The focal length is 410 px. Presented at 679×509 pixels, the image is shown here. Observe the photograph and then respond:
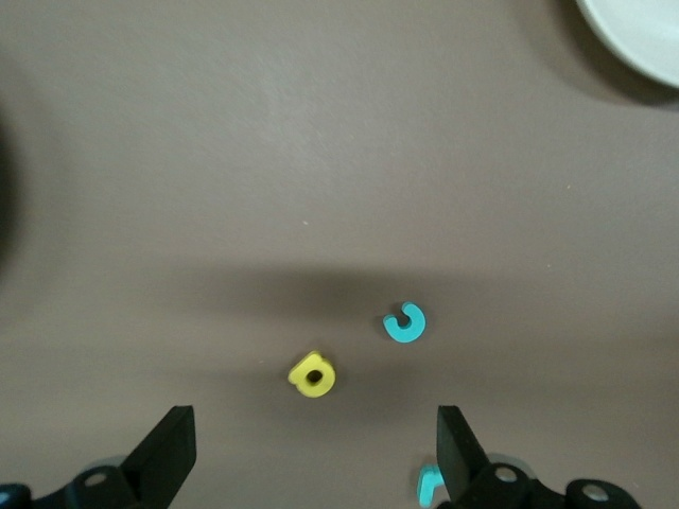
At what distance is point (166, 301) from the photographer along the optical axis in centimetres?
24.7

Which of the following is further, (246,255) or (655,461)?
(655,461)

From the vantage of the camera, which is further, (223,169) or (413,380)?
(413,380)

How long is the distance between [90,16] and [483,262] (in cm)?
26.4

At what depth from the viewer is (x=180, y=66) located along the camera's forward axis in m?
0.228

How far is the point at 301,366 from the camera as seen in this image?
0.254m

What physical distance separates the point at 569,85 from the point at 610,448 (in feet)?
0.807

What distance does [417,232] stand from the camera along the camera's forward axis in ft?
0.828

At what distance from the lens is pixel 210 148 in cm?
23.6

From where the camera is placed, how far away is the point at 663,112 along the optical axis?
252 mm

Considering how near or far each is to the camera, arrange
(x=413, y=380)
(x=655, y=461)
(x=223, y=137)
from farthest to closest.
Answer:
1. (x=655, y=461)
2. (x=413, y=380)
3. (x=223, y=137)

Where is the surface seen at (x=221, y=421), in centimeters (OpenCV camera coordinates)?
(-7.8, 10.4, 26.1)

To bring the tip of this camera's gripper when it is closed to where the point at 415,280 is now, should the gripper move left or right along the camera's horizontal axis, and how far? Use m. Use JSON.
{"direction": "right", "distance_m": 0.056}

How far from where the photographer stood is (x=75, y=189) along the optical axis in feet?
0.766

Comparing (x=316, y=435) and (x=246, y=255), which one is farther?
(x=316, y=435)

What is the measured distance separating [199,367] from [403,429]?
13.8cm

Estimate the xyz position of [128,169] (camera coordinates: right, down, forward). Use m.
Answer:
(-0.123, -0.052, 0.234)

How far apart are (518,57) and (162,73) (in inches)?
8.07

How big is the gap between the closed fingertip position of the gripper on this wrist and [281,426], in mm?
115

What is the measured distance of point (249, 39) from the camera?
22.8 centimetres

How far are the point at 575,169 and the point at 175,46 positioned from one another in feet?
0.810

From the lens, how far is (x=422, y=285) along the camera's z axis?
0.258m

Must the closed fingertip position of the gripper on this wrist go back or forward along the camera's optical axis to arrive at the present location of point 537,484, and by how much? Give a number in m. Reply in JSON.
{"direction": "back", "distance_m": 0.060}

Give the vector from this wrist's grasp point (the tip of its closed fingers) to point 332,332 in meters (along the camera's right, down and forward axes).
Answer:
(0.004, -0.016, 0.094)

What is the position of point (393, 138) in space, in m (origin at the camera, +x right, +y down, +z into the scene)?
(0.030, -0.071, 0.243)

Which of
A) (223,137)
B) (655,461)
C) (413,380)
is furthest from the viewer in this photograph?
(655,461)

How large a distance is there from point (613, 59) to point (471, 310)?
173 millimetres
